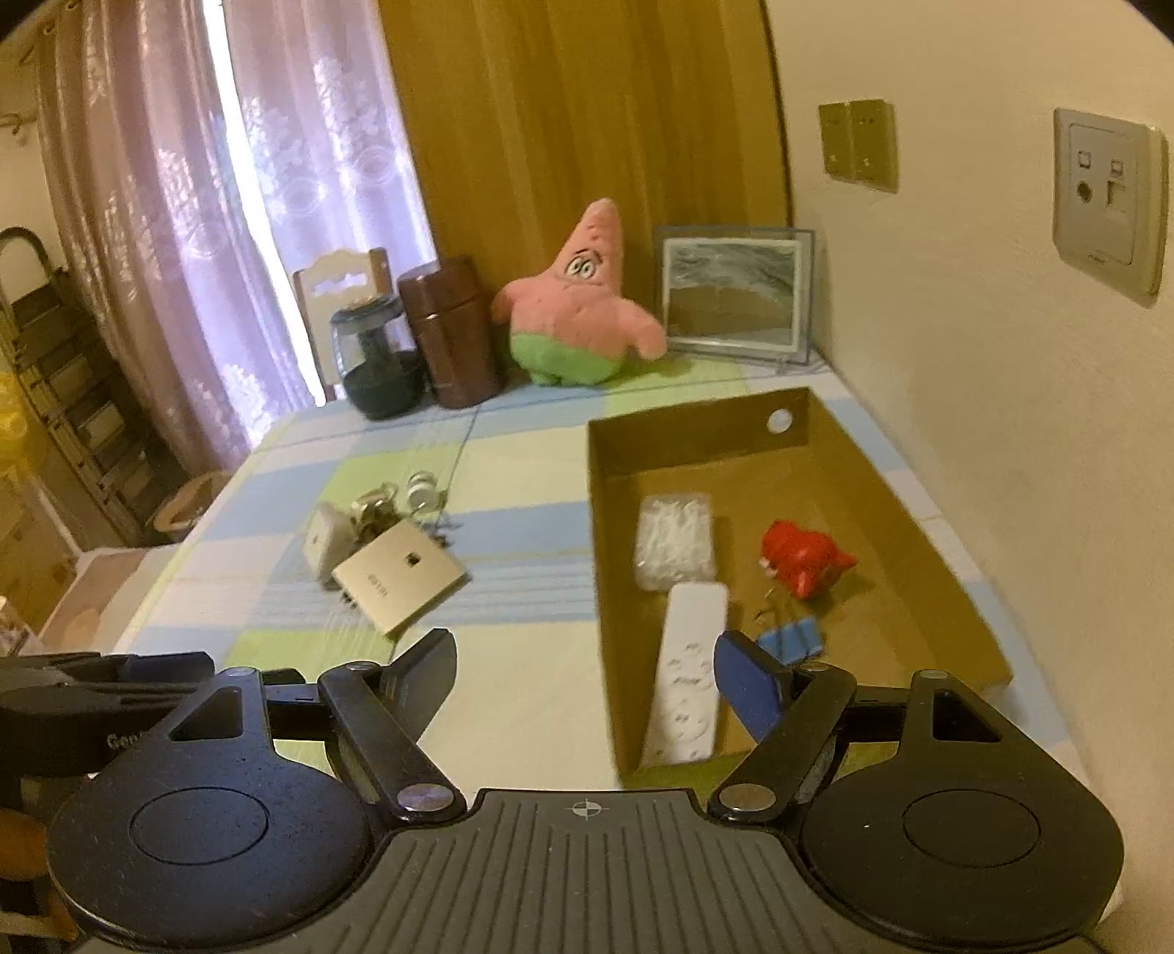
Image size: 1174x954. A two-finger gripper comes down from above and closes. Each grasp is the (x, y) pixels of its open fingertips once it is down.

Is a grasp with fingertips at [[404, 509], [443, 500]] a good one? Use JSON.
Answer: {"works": false, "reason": "slips"}

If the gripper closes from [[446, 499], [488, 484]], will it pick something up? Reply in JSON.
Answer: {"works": false, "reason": "misses"}

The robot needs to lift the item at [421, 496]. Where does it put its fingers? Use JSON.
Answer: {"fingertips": [[403, 503], [447, 488]]}

